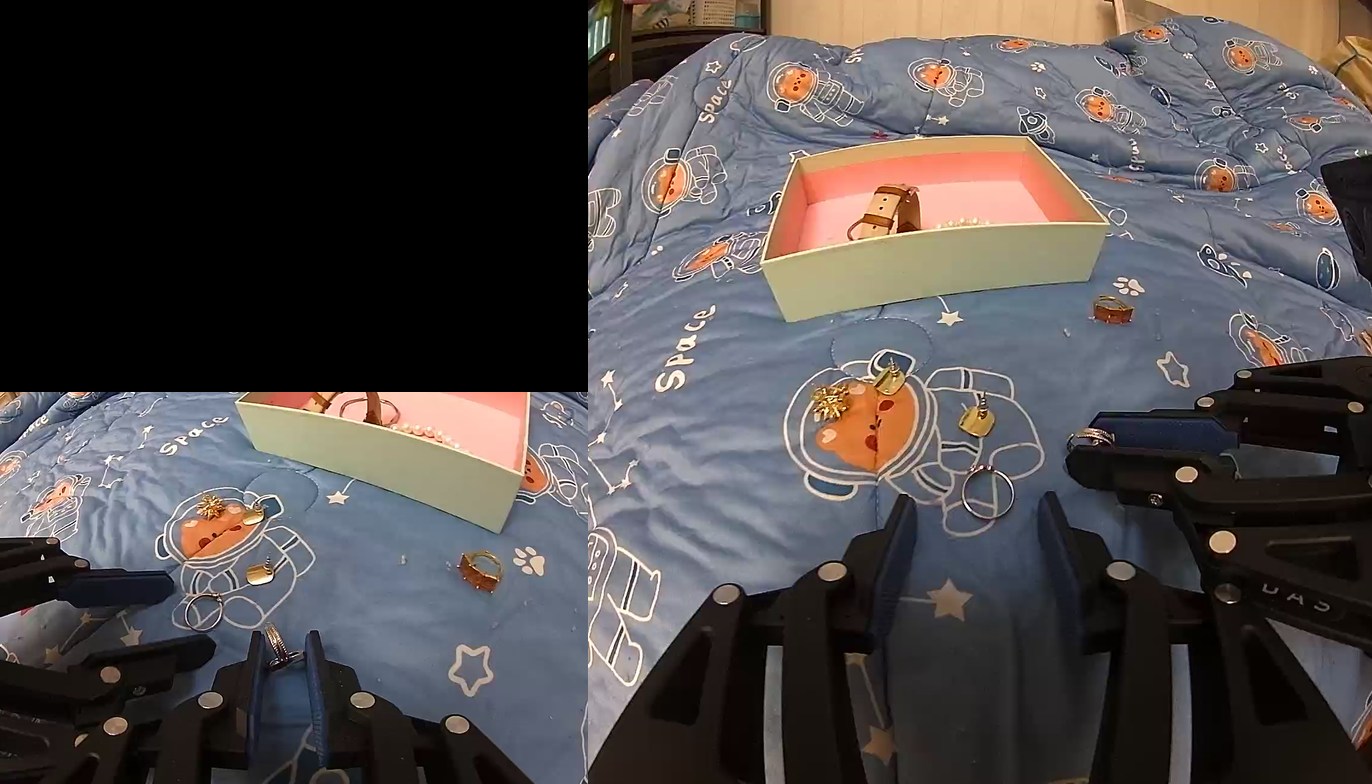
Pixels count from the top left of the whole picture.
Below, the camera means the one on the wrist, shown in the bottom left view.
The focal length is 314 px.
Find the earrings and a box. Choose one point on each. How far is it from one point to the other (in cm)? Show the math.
Earrings: pixel (260, 573), depth ≈ 15.8 cm
Box: pixel (386, 455), depth ≈ 16.7 cm
Offset in the image plane ≈ 9.8 cm
Depth offset = 16.7 - 15.8 = 0.9 cm
Distance = √(offset in the image plane² + depth offset²) = √(9.8² + 0.9²) = 9.8 cm
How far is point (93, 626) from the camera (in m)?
0.145
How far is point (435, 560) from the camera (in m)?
0.146
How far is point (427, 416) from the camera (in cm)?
22.3
